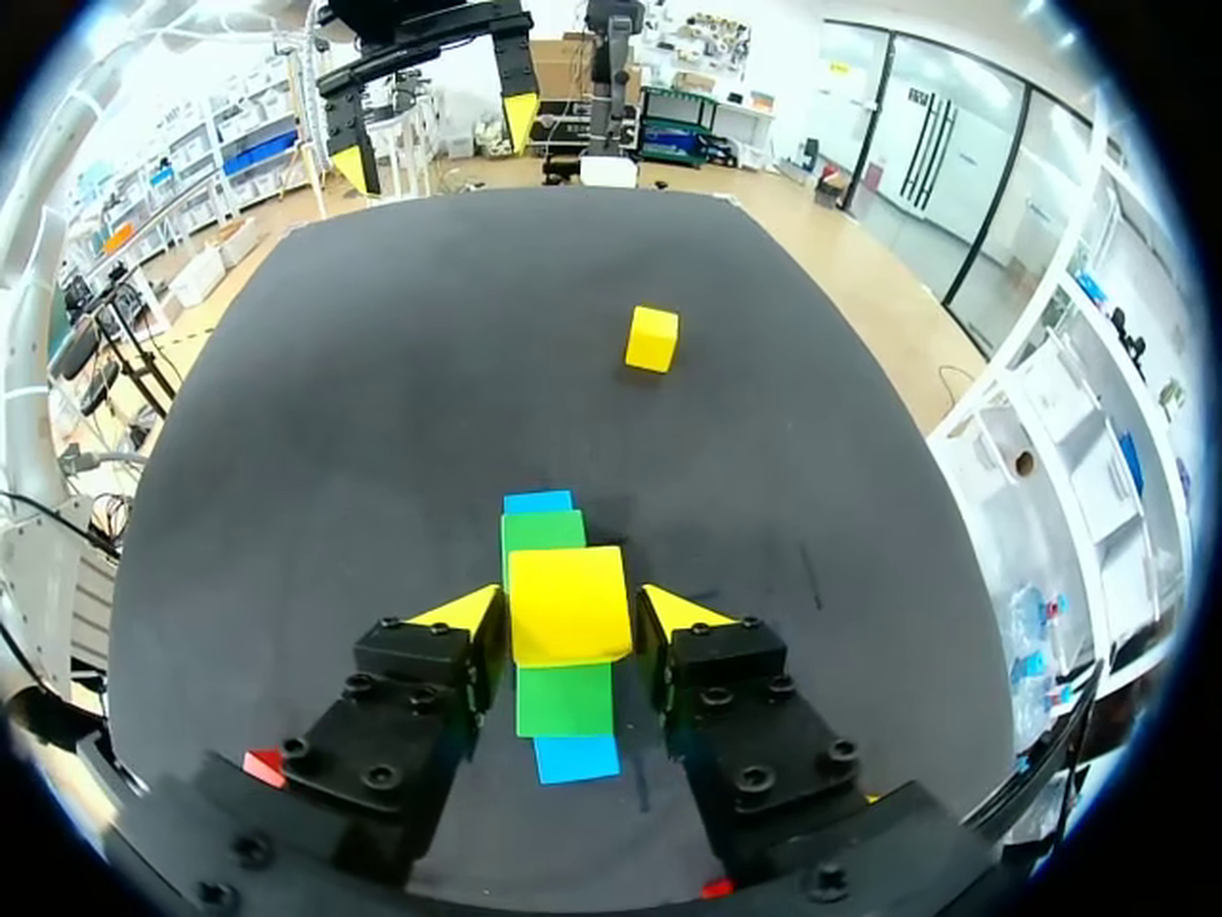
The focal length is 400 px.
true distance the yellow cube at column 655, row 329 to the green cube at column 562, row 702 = 22 cm.
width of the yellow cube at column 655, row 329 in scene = 3 cm.
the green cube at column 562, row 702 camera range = 11 cm.
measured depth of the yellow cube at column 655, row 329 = 25 cm.
